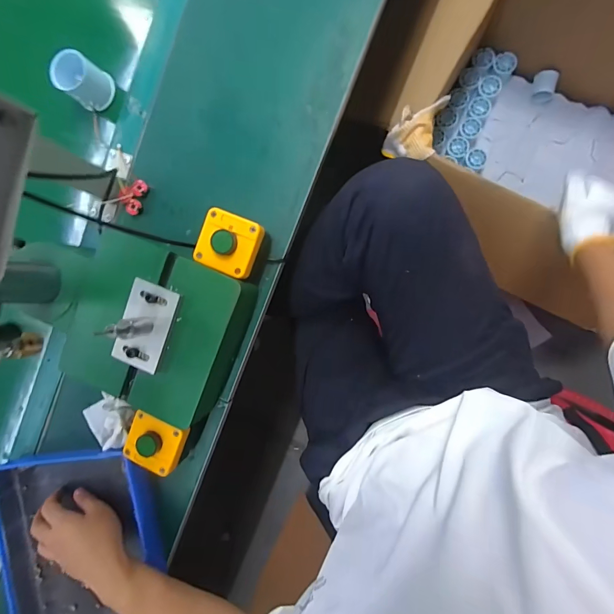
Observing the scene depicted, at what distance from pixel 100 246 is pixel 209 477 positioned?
1135 millimetres

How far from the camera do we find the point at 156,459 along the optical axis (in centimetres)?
43.5

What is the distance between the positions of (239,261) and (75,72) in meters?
0.360

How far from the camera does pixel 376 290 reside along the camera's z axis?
457 millimetres

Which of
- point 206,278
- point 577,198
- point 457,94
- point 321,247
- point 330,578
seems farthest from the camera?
point 457,94

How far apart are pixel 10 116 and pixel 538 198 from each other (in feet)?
3.926

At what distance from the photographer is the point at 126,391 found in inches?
17.41

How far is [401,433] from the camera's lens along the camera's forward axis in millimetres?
478

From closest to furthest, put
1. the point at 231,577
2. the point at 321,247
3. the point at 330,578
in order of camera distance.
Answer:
1. the point at 330,578
2. the point at 321,247
3. the point at 231,577

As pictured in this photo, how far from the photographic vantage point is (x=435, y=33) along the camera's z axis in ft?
2.323

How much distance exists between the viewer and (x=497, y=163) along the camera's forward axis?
0.997 metres

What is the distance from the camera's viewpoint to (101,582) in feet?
1.410

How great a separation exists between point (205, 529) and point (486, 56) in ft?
5.765

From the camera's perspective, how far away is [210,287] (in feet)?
1.328

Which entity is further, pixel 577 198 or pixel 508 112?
pixel 508 112

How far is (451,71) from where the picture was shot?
27.47 inches

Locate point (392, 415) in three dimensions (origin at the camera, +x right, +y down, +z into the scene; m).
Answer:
(0.126, 0.160, 0.521)

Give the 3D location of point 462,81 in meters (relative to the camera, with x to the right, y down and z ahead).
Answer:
(0.428, -0.621, 0.968)

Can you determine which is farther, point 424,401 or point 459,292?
point 424,401

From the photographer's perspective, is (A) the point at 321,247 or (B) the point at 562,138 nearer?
(A) the point at 321,247

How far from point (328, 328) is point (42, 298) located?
414 millimetres

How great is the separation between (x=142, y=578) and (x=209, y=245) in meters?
0.418

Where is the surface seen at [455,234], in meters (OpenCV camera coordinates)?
(0.163, -0.080, 0.386)
